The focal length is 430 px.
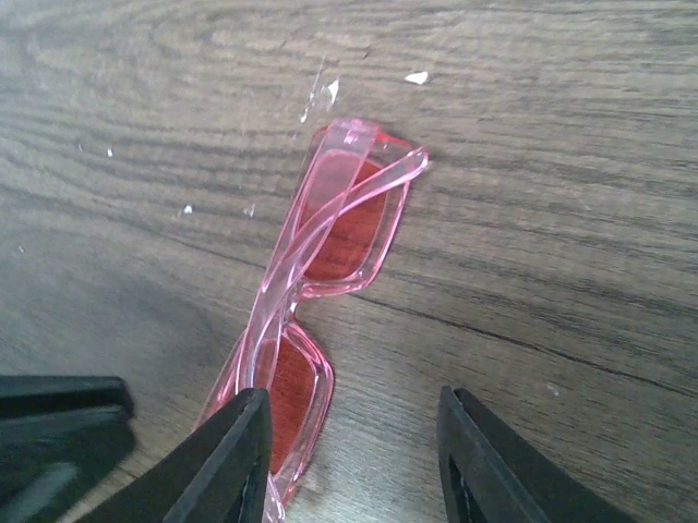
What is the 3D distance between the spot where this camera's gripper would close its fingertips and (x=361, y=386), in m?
0.06

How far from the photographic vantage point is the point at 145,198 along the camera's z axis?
208 millimetres

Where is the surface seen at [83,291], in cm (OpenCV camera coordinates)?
(-12.9, 1.5, 20.7)

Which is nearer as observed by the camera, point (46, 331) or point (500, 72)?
point (500, 72)

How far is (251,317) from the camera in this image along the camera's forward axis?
17.0 centimetres

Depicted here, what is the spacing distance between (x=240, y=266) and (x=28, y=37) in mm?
246

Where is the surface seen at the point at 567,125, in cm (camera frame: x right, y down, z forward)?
(7.7, -4.8, 14.8)

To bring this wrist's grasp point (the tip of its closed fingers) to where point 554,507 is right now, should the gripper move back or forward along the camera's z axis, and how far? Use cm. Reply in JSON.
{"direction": "back", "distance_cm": 4.2}

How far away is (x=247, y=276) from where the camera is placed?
0.18 metres

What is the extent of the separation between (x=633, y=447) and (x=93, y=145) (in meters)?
0.27

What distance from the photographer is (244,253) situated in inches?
7.09

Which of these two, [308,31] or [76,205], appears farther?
[76,205]

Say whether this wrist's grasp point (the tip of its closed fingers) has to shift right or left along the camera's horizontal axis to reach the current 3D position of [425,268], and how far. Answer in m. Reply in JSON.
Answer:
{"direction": "right", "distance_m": 0.027}

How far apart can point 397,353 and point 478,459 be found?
74 mm

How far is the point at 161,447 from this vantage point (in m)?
0.17

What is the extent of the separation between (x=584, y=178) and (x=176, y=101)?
7.55 inches

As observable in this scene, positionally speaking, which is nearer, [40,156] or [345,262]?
[345,262]

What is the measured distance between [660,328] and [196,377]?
16.4 cm

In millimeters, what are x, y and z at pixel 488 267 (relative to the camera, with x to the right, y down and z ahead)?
(48, 2, 145)

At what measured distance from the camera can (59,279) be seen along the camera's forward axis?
0.704 feet

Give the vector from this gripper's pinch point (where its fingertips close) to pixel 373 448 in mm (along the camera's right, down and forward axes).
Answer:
(7, 29, 48)

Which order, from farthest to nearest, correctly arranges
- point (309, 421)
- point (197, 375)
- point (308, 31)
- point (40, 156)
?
point (40, 156) → point (308, 31) → point (197, 375) → point (309, 421)

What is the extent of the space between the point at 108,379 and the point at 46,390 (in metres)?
0.01

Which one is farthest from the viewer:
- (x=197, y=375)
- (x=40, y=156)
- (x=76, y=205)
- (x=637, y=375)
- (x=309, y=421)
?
(x=40, y=156)

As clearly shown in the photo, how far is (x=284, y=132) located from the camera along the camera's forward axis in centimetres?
18.9

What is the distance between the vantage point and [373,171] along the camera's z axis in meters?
0.17

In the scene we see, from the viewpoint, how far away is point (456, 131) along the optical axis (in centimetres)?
16.1
